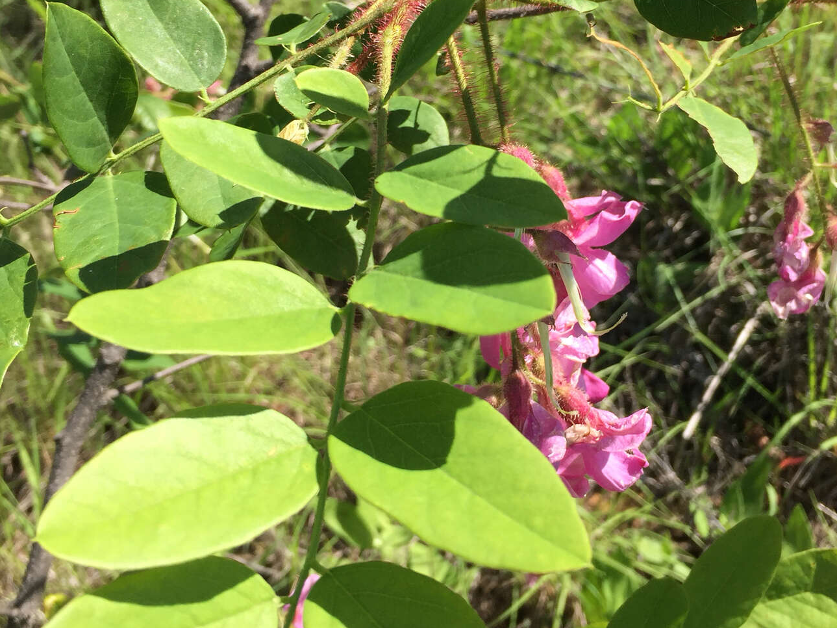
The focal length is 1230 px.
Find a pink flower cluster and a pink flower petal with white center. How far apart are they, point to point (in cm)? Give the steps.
Pink flower cluster: pixel (567, 349), depth: about 24.9 cm
Pink flower petal with white center: pixel (600, 217), depth: about 24.2 cm
Gap in the image plane: about 2.7 cm
Depth gap = 24.9 - 24.2 = 0.7 cm
Total distance = sqrt(gap in the image plane^2 + depth gap^2) = sqrt(2.7^2 + 0.7^2) = 2.8 cm
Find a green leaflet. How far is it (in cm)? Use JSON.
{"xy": [182, 489], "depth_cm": 17.5}
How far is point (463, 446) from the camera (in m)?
0.179
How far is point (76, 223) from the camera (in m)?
0.229
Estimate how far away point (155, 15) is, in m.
0.253
